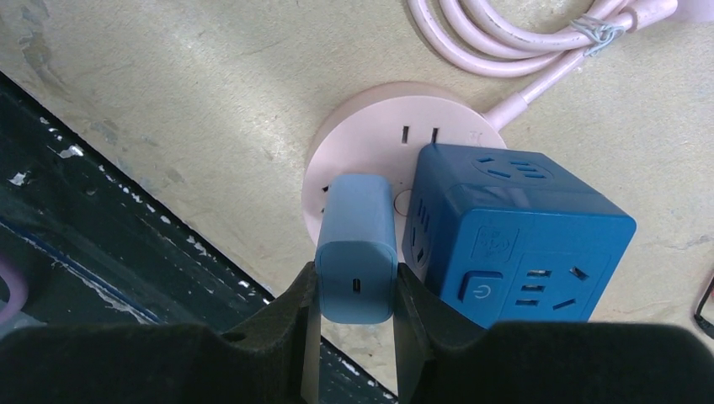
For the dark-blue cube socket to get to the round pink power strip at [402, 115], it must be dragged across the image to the left.
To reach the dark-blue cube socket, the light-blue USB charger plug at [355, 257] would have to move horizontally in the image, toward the right.
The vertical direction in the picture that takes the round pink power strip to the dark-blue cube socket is down.
